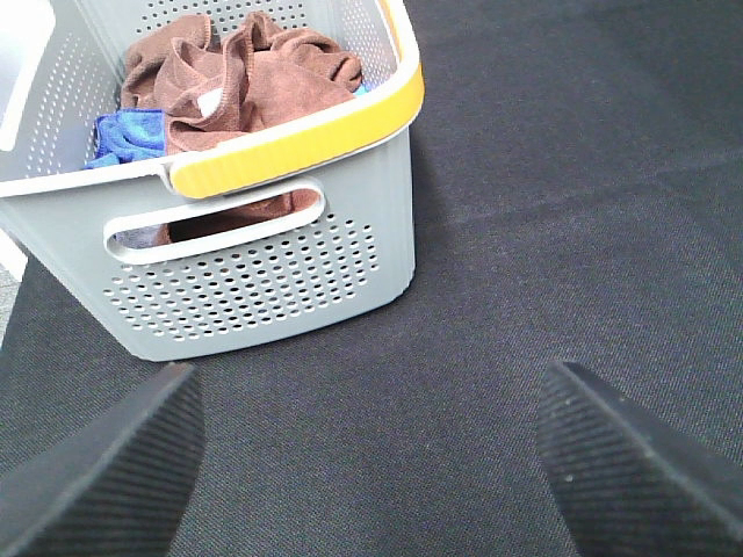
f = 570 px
> From the camera, how far is the blue cloth located at (130, 132)?
Approx. 0.483 m
> Right or left: which way to slide the gripper toward the blue cloth located at (130, 132)?
Left
